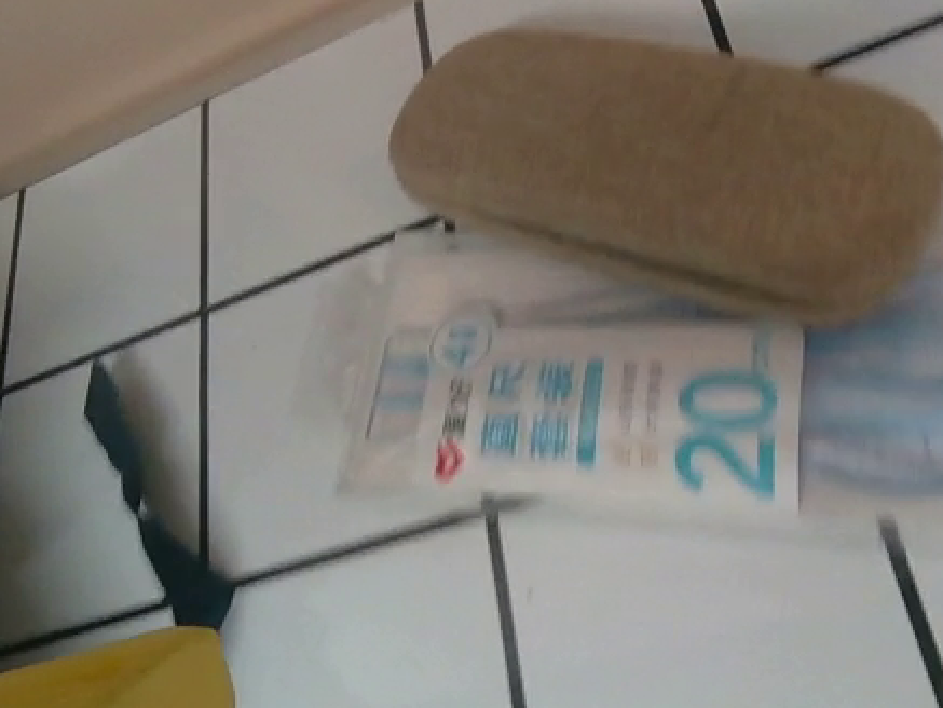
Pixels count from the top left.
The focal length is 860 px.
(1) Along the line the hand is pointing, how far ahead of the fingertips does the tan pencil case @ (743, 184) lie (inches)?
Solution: That'd be 5.1 in.
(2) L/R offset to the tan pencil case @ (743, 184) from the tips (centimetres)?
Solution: Roughly 3.4 cm right for the tan pencil case @ (743, 184).
